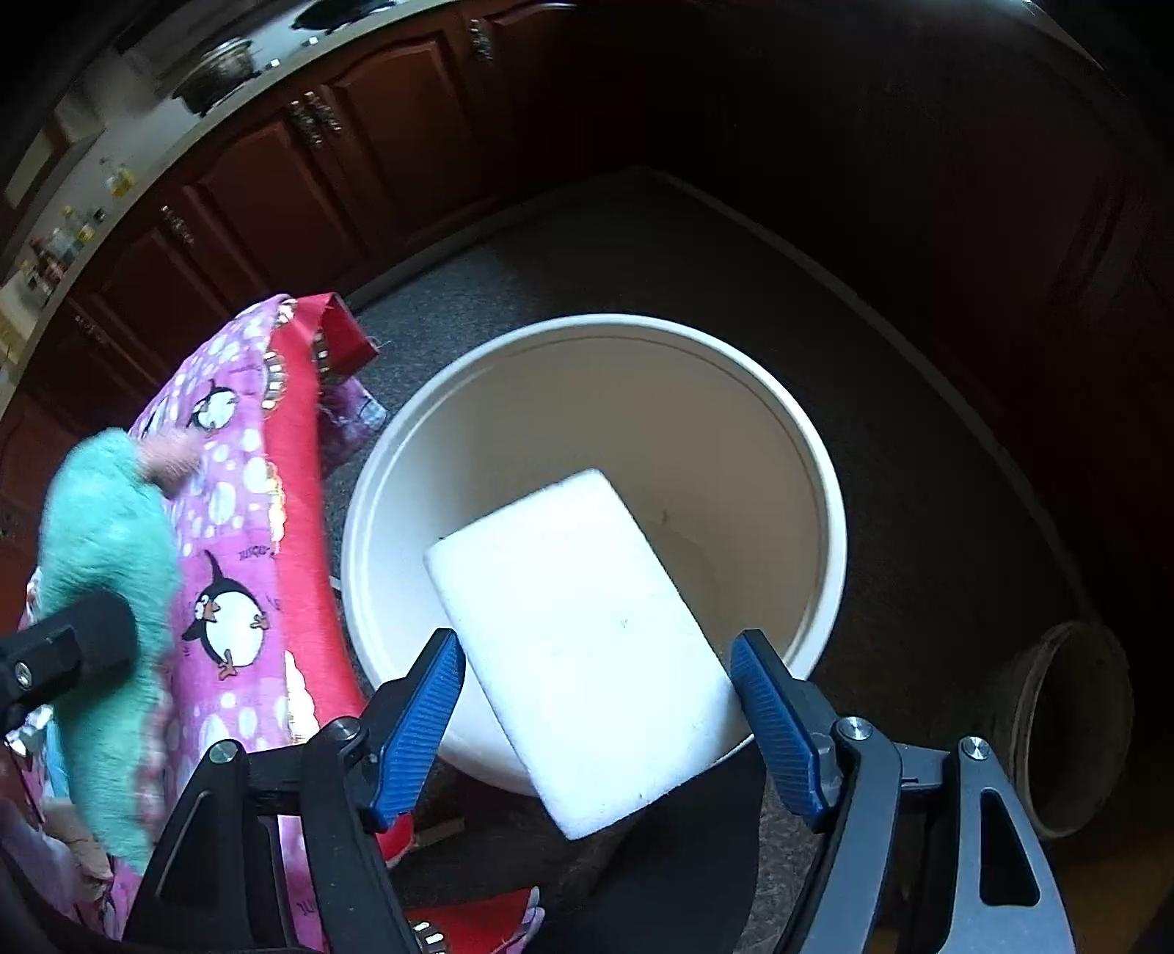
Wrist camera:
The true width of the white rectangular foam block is 5.4 cm.
